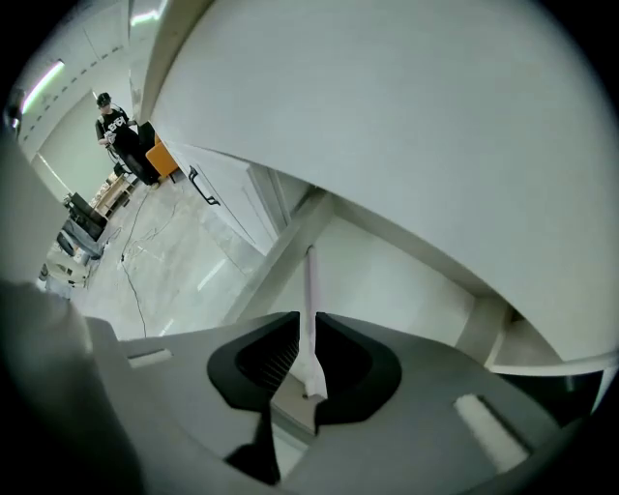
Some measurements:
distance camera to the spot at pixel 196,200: 1112 mm.
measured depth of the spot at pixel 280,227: 176 mm.
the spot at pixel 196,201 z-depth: 1104 mm.
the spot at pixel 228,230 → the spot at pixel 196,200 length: 652 mm.
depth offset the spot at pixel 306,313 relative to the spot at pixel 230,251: -627 mm.
